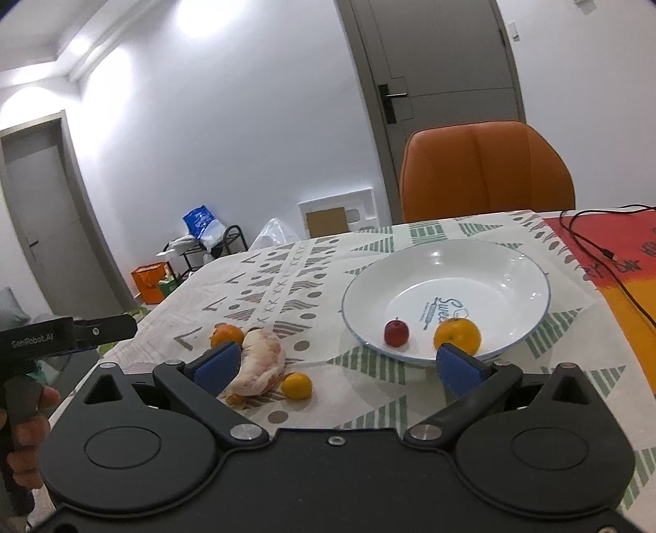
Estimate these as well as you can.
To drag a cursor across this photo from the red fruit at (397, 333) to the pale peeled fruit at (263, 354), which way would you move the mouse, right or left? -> Left.
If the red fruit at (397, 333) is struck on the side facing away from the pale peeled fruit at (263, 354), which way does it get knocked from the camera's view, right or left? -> Left.
